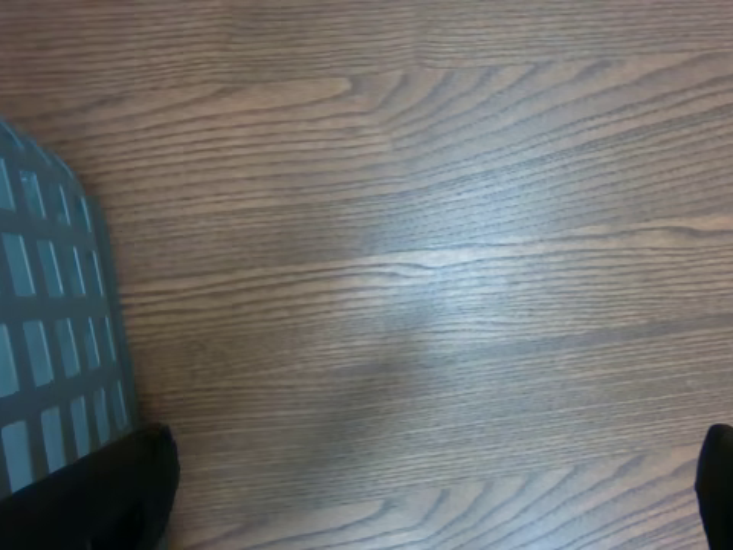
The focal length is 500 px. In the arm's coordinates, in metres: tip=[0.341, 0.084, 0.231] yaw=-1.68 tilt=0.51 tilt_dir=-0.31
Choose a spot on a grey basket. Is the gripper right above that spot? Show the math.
Grey basket: pixel (35, 368)
Going straight down, the gripper lands at: (388, 343)
Offset right in the picture ≈ -0.146 m
Offset up in the picture ≈ 0.000 m
Picture right, in the arm's axes = (cos(yaw), sin(yaw)) = (cos(-1.68), sin(-1.68)) = (-0.109, -0.994)
Picture up, in the arm's axes = (-sin(yaw), cos(yaw)) = (0.994, -0.109)
Move = offset right × picture right + offset up × picture up = -0.146 × (-0.109, -0.994) + 0.000 × (0.994, -0.109) = (0.016, 0.145) m
Target = tip + move = (0.341, 0.084) + (0.016, 0.145) = (0.357, 0.229) m
Distance to move = √(0.016² + 0.145²) = 0.146 m
Lined up (within 0.02 m)? 0.146 ≥ 0.02, so no
